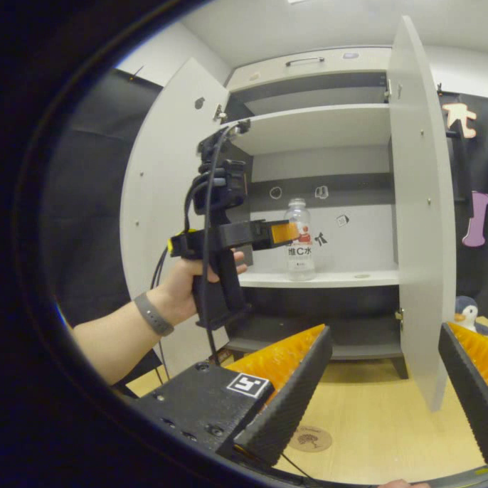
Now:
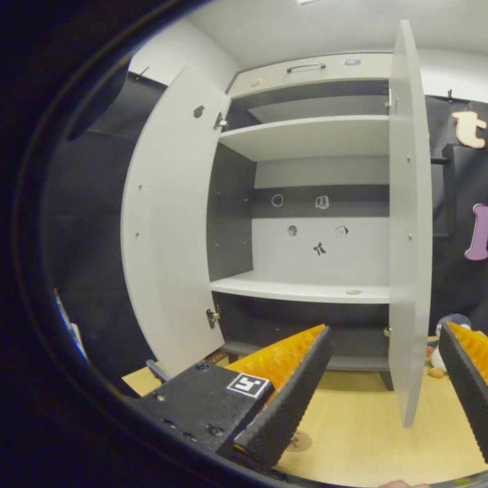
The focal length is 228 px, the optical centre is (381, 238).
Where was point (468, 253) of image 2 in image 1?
[465, 240]
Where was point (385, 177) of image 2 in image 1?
[386, 164]
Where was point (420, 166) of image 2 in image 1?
[436, 137]
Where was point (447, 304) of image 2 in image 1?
hidden
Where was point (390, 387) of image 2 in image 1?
[404, 375]
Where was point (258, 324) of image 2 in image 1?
[262, 320]
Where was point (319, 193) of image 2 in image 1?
[318, 184]
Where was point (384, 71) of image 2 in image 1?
[382, 64]
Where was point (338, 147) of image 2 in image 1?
[337, 137]
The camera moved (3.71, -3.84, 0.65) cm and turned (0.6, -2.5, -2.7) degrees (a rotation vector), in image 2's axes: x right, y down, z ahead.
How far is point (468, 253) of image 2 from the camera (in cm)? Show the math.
In image 1: (465, 240)
Lens distortion: small
Corrected for the turn = (465, 240) rotated by (-0.6, 2.5, 2.7) degrees = (476, 247)
Disparity in x = 476 - 468 = 8 px, too small to triangulate
Depth by eye ≈ 98.6 cm
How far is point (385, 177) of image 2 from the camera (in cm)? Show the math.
In image 1: (386, 164)
Lens distortion: too large to triangulate
Depth by eye ≈ 73.2 cm
